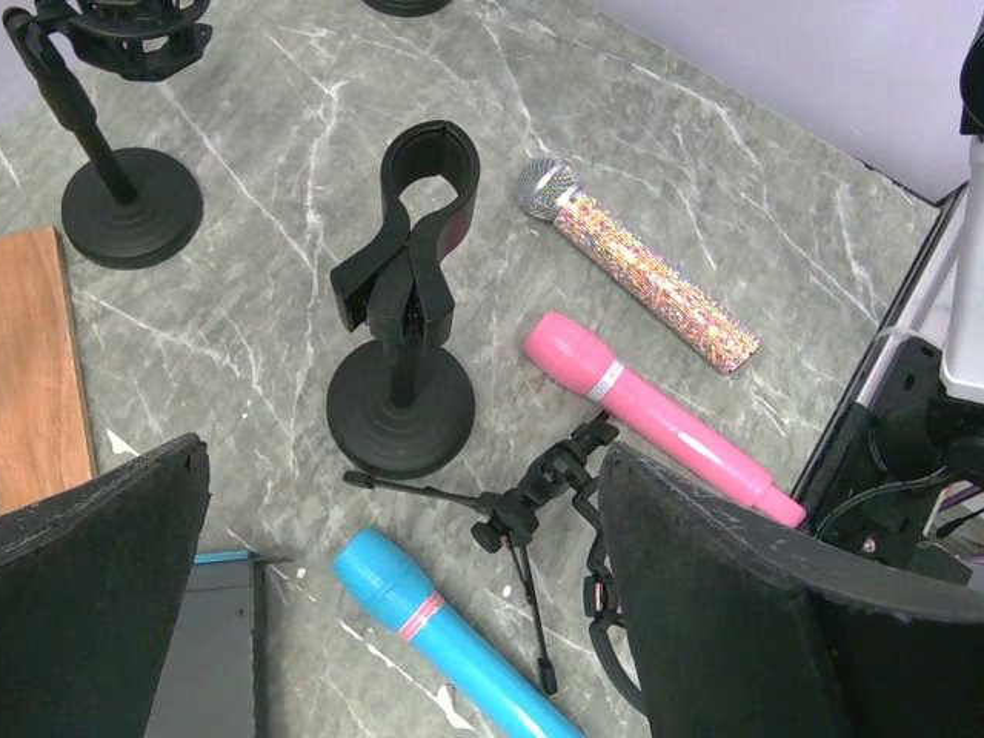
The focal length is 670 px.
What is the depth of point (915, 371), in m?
0.534
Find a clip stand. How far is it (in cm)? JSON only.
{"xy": [397, 388], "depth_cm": 44.8}
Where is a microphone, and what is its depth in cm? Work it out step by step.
Position in the image: (574, 357)
Endpoints: (534, 330), (805, 514)
Apparent span = sqrt((805 - 534)^2 + (514 - 330)^2) = 328 px
Physical span: about 23.3 cm
Distance = focal length * physical span / apparent span = 670 * 23.3 / 328 = 47.6 cm
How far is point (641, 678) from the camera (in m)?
0.118
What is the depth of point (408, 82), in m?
0.612
